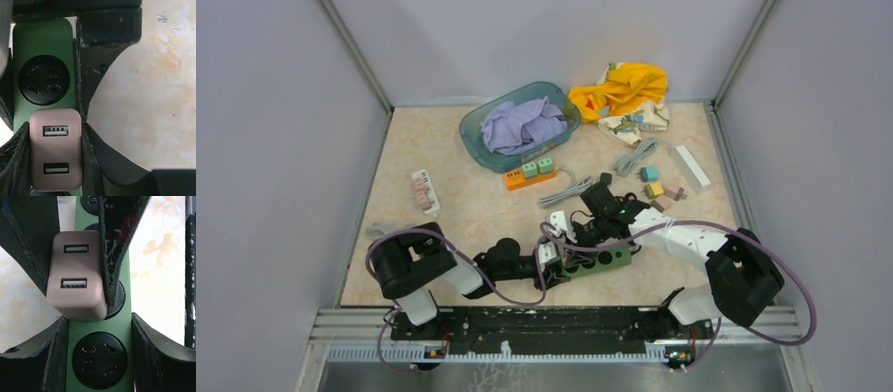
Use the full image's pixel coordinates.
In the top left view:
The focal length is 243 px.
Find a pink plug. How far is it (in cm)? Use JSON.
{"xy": [56, 148], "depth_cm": 11.7}
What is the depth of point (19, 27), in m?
0.167
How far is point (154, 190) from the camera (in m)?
0.039
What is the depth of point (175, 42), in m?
0.204
